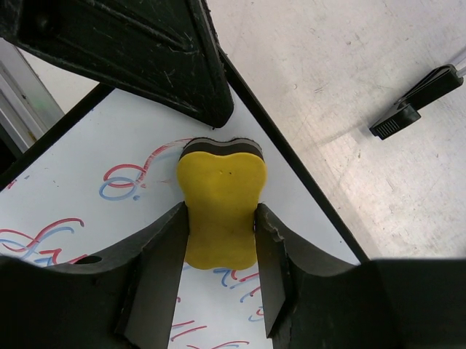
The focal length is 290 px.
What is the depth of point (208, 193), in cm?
13.3
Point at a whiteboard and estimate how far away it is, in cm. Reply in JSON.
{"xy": [103, 183], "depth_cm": 14.9}
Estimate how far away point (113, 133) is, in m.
0.135
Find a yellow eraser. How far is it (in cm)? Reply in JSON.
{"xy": [222, 174], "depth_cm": 12.8}
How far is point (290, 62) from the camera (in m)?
0.244
